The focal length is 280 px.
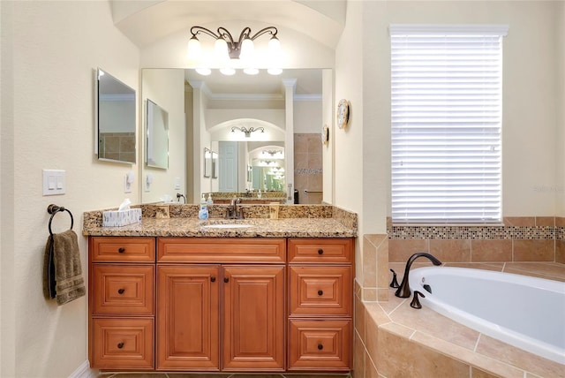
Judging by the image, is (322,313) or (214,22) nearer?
(322,313)

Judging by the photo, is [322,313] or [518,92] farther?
[518,92]

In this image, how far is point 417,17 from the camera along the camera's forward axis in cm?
206

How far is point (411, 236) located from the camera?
2102 millimetres

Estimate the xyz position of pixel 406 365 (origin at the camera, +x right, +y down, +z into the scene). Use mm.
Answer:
(515, 732, 1143)

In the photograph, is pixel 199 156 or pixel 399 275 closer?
pixel 399 275

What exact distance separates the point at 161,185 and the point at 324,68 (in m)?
1.68

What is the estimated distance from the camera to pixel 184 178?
7.82 feet

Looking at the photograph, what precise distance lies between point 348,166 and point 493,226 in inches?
50.8

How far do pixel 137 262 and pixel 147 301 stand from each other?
0.25m

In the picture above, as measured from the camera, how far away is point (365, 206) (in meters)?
1.49

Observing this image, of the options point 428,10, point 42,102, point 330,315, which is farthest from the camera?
point 428,10

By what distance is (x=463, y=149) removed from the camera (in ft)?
6.89

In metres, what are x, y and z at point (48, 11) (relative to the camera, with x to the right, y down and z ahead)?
(-1.18, -0.90, 1.39)

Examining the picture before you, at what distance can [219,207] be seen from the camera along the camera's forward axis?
90.1 inches

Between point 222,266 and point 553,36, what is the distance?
2.91 m

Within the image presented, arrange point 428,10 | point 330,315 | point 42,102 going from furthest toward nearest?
point 428,10 → point 330,315 → point 42,102

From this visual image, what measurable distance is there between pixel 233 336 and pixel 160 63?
2173 millimetres

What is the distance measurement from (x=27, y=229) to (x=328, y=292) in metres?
1.60

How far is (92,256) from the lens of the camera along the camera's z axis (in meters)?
1.68

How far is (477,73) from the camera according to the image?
6.83 ft

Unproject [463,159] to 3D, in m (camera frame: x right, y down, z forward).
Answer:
(1.38, -0.23, 2.11)

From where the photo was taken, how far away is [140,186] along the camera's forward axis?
7.48ft
